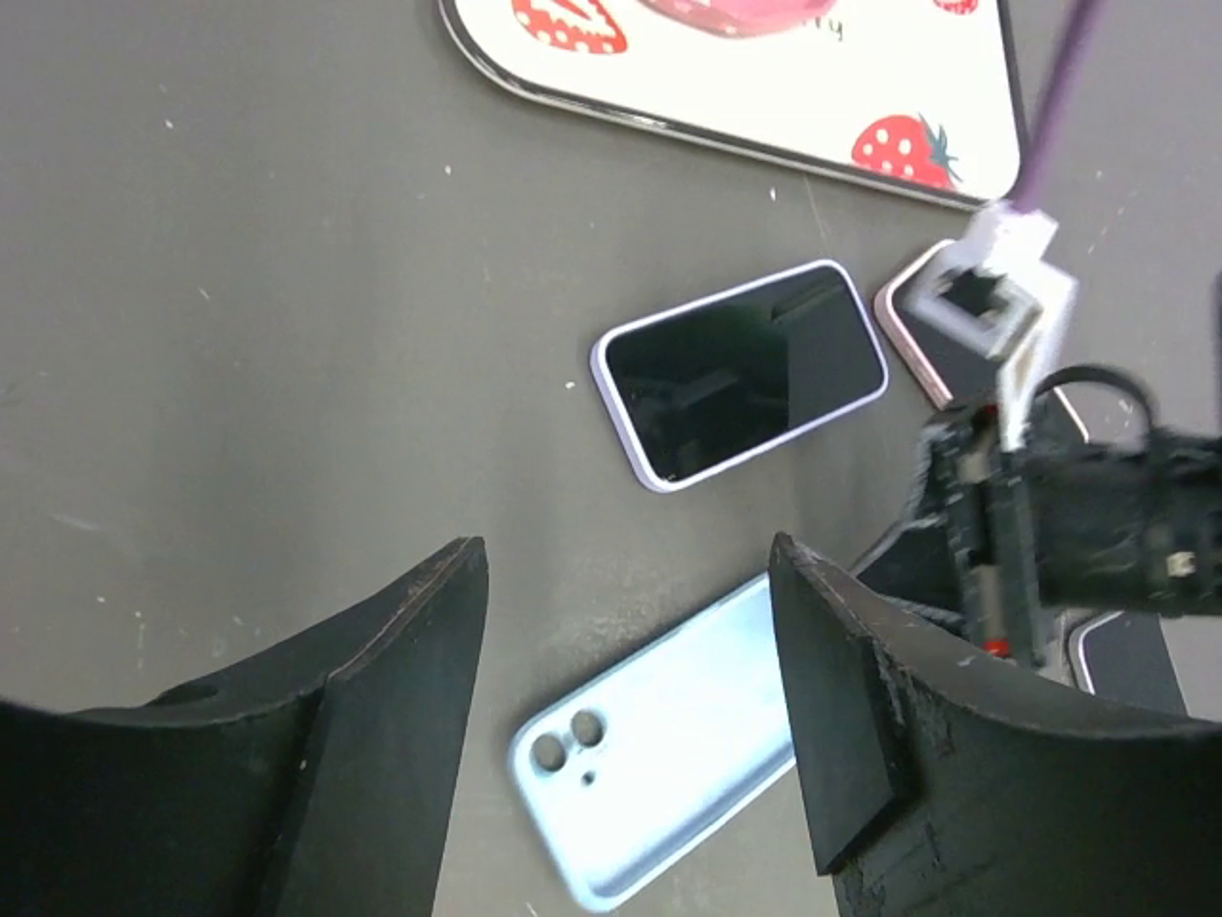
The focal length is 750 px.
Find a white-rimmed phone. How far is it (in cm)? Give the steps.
Pixel: (715, 381)
Edge pixels: (710, 297), (772, 447)
Size in pixels = sqrt((772 - 710)**2 + (447 - 297)**2) = 162 px
Physical size ~ 7.5 cm
Distance = focal length * physical size / size in pixels = 750 * 7.5 / 162 = 34.7 cm
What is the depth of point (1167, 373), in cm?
49.2
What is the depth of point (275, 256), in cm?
28.8
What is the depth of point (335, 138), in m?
0.305
